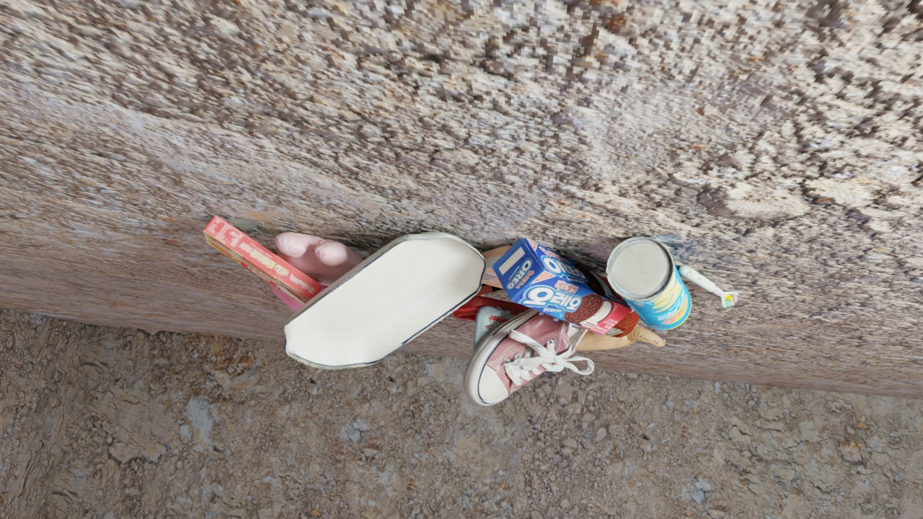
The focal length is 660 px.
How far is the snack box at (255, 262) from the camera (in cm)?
81.9
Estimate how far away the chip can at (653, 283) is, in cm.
77.7
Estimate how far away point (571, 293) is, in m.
0.778
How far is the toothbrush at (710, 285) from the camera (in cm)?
86.5
